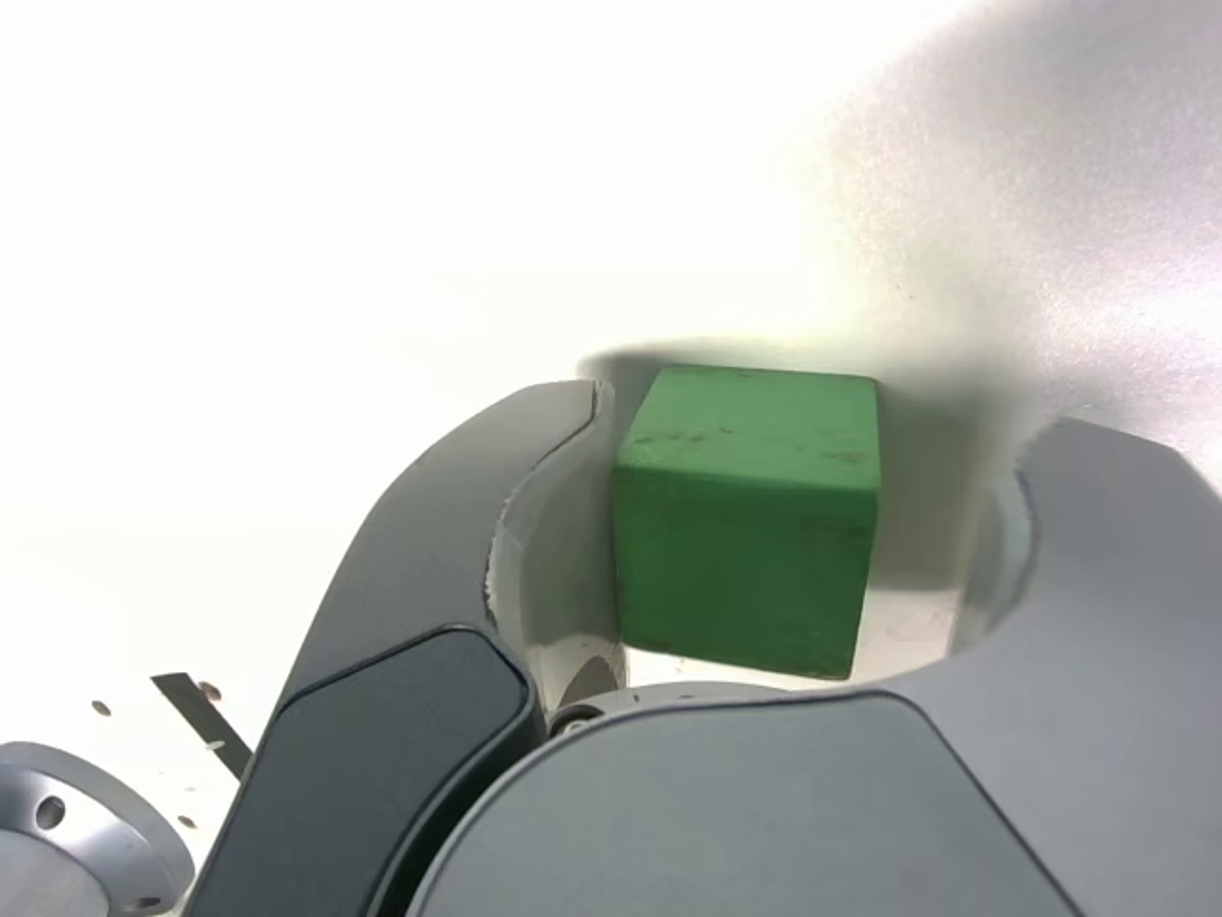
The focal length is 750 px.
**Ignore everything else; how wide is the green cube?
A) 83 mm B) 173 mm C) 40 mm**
C

